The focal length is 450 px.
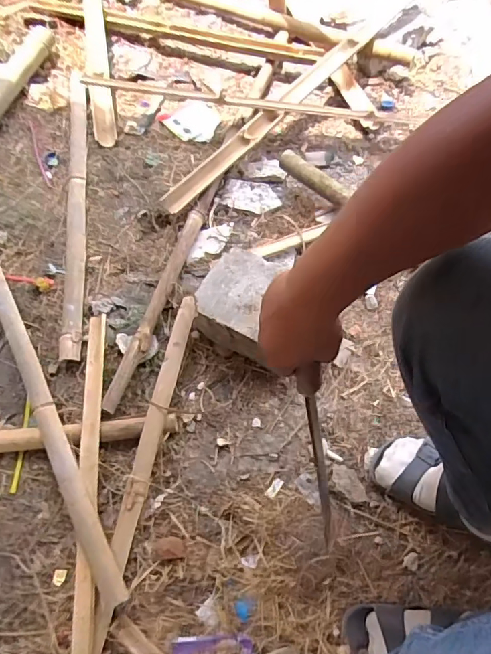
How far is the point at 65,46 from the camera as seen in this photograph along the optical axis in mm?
1260

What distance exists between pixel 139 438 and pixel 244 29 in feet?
3.533

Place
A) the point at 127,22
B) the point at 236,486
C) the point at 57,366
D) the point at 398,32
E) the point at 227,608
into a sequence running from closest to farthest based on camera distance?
1. the point at 227,608
2. the point at 236,486
3. the point at 57,366
4. the point at 398,32
5. the point at 127,22

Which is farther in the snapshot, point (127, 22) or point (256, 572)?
point (127, 22)

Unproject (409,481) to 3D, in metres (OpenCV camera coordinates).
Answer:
(0.254, 0.241, 0.645)

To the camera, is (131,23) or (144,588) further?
(131,23)

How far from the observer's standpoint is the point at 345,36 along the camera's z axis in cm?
113.1

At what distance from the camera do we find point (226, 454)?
0.730m

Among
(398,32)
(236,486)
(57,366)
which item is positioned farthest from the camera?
(398,32)

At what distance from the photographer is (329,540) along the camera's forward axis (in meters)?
0.648

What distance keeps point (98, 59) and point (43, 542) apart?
3.604 feet

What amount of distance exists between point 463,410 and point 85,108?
1.066 meters

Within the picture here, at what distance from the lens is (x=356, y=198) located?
13.47 inches

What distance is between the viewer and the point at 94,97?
1.125 metres

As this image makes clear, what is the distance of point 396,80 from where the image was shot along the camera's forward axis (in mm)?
1130

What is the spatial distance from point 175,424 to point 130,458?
92mm

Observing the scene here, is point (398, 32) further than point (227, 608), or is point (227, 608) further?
point (398, 32)

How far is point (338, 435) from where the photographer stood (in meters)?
0.721

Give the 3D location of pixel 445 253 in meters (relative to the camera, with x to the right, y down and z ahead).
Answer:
(0.172, -0.059, 0.372)

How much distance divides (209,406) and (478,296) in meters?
0.506

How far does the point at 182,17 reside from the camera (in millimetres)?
1341

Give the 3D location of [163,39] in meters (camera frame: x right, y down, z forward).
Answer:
(-0.186, -0.699, 1.247)

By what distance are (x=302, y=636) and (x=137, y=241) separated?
75.4 centimetres
